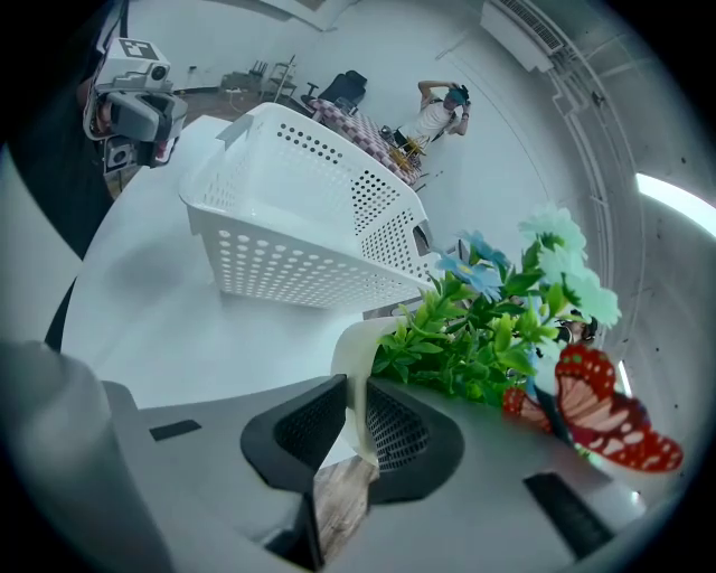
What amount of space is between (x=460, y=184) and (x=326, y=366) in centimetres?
294.2

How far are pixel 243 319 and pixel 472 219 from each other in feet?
10.270

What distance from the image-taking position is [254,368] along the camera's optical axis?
0.799ft

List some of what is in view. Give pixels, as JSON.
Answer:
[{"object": "cream pot", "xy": [356, 348]}, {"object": "red butterfly", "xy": [604, 424]}]

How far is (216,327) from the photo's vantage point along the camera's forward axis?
22.5 centimetres

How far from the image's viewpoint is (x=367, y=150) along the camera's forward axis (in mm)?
1055

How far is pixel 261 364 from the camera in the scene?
253mm

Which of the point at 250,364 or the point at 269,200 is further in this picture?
the point at 269,200

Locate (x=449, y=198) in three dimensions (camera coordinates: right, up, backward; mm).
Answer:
(1443, 1451, -2280)

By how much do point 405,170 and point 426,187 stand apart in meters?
1.472

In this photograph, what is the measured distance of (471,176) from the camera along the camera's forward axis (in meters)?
1.903

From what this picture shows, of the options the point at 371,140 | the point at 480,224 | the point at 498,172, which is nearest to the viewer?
the point at 371,140

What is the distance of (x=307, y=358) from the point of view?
307 mm

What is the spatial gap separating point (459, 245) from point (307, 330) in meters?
1.791

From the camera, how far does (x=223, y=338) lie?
0.227 metres

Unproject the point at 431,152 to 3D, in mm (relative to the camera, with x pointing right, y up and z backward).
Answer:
(1076, 2017, -1948)

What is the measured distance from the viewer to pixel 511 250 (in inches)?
87.23

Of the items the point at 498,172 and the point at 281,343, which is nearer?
the point at 281,343
